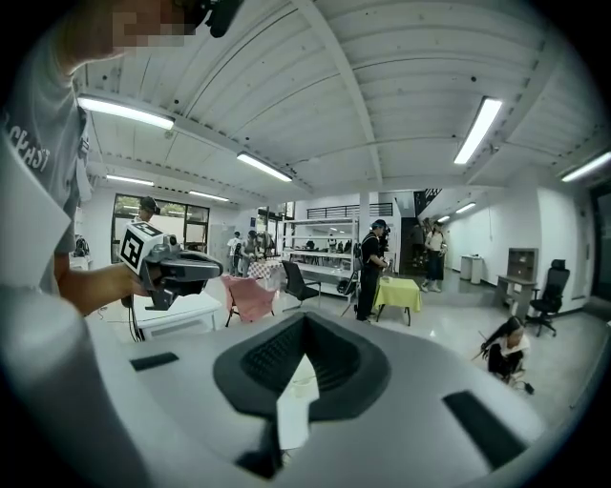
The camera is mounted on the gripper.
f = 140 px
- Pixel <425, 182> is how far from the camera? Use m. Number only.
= 2.40
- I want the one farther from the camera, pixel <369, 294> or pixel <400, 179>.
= pixel <400, 179>
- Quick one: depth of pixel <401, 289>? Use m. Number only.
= 1.84
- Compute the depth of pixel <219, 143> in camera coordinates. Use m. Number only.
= 1.63
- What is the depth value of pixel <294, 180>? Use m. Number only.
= 3.22
